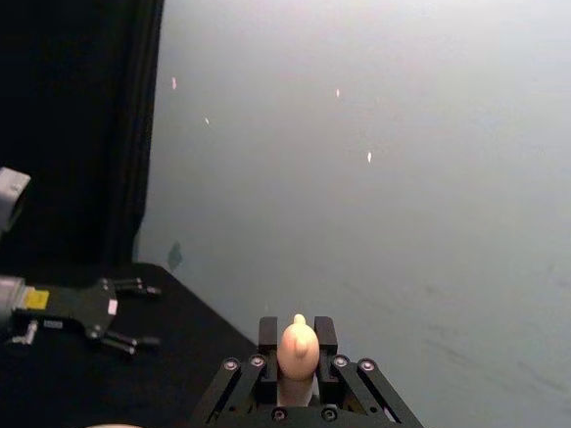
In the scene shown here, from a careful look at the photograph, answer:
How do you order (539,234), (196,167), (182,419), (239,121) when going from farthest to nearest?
(196,167)
(239,121)
(182,419)
(539,234)

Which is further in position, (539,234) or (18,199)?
(539,234)

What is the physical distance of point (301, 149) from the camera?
24.58 inches

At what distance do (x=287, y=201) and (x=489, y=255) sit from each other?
322 millimetres

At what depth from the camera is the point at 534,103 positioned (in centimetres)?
38.5

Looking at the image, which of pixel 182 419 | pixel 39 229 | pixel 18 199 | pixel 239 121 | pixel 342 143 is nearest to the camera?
pixel 18 199

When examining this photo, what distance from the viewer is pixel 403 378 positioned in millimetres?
485

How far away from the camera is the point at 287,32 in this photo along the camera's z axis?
0.653m

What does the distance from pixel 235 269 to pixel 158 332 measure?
7.03 inches

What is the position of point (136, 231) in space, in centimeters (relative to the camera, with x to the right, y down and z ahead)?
(-42.3, 5.0, 108.7)

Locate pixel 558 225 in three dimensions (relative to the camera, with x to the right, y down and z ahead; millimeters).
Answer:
(261, 11, 370)

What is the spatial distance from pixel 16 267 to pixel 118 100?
48.4cm

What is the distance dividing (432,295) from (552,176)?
179 mm

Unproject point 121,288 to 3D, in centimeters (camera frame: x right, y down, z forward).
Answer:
(-20.0, 9.1, 46.7)

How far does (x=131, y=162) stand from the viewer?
1.022 metres

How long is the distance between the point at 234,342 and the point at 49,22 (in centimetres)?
84.1

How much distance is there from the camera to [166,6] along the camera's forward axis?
99.4 centimetres

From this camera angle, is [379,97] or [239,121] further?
[239,121]

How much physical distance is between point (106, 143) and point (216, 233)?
1.527 feet

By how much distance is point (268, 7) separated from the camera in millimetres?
691

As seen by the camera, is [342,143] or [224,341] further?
[224,341]

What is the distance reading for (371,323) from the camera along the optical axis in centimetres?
52.1

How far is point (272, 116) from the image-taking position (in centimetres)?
67.7
